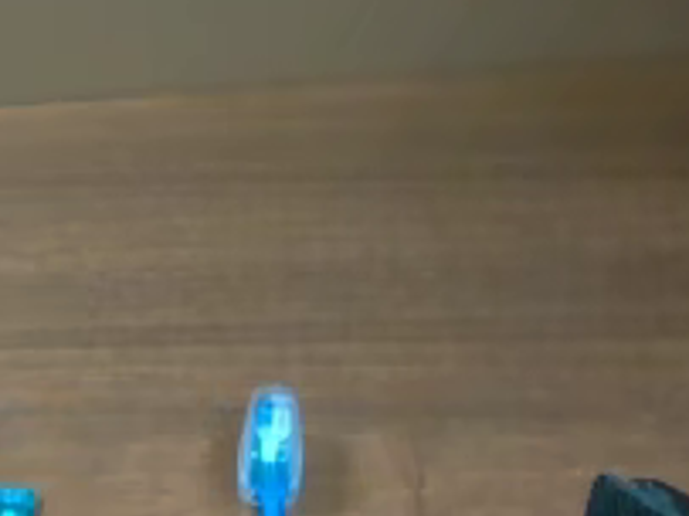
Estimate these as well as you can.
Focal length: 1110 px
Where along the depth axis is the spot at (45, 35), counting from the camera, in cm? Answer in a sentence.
The depth at the spot at (45, 35) is 58.5cm.

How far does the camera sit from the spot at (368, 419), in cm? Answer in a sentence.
From where the picture was taken, the spot at (368, 419) is about 39.2cm away.

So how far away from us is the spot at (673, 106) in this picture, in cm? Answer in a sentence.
The photo places the spot at (673, 106) at a depth of 58.8cm.

